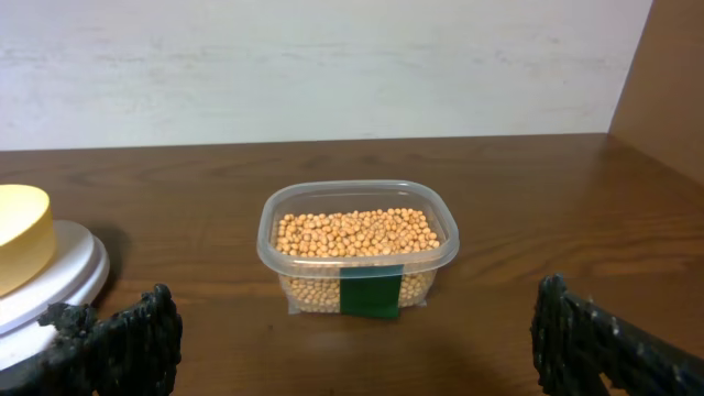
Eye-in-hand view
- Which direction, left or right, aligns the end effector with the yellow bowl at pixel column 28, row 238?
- left
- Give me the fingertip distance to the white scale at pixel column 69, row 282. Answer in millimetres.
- approx. 293 mm
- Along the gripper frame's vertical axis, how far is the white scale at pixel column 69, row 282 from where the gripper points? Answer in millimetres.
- down: 109 mm
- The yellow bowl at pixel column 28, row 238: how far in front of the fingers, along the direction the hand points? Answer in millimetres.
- approx. 154 mm
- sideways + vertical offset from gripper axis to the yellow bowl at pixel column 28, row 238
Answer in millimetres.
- left: 241 mm / down: 67 mm
